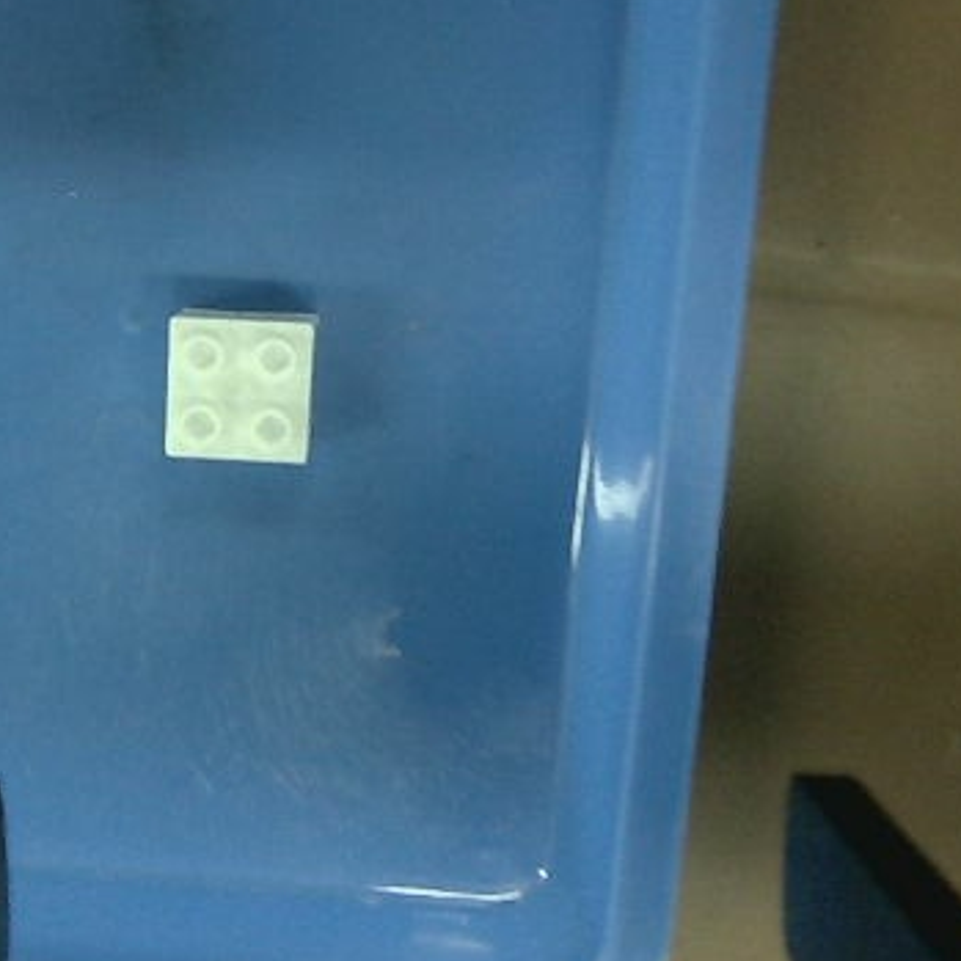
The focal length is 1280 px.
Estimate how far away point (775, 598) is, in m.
0.302
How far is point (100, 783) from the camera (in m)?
0.320
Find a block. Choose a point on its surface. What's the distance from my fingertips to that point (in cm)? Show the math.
Where the fingertips would meet: at (400, 793), depth ≈ 16.0 cm
Block: at (235, 364), depth ≈ 28.2 cm
Ahead = object depth − fingertip depth = 28.2 − 16.0 = 12.2 cm
Right of the fingertips ≈ -2.7 cm
Down from the fingertips ≈ -5.1 cm
Total distance = √(ahead² + right² + down²) = √(12.2² + (-2.7)² + (-5.1)²) = 13.5 cm
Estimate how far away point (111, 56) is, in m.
0.294
